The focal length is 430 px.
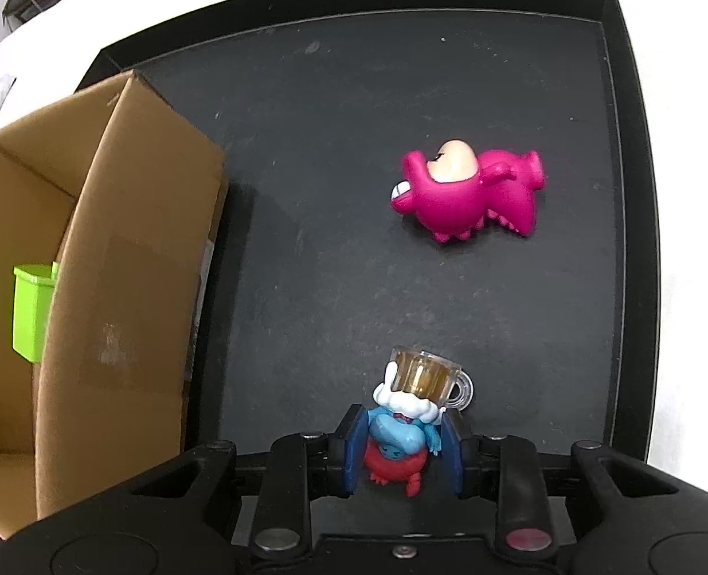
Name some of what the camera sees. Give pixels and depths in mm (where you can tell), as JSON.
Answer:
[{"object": "cardboard box", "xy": [105, 280], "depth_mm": 141}, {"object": "green bin", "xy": [34, 311]}, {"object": "small beer mug", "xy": [429, 380], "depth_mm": 130}, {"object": "tray floor", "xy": [335, 222], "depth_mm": 213}]

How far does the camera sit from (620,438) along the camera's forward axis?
145 mm

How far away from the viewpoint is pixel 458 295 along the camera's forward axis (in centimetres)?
18.7

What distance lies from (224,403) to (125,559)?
0.164 meters

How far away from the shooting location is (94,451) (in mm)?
129

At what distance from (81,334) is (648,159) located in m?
0.233

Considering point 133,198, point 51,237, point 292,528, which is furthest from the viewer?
point 51,237

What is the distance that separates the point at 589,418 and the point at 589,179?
0.377ft

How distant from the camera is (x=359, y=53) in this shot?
24.0 cm

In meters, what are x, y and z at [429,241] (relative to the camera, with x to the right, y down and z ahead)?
(0.035, -0.022, 0.197)

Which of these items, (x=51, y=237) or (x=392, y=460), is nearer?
(x=392, y=460)

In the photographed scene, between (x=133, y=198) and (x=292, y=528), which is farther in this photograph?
(x=133, y=198)

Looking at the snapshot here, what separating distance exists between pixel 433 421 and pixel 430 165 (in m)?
0.103

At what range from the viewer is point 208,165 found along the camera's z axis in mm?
193

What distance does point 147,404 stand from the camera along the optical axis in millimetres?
158

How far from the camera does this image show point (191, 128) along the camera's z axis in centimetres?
18.0

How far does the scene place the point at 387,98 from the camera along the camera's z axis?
0.225 m

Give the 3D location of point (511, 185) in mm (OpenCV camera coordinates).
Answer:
(65, -44, 168)
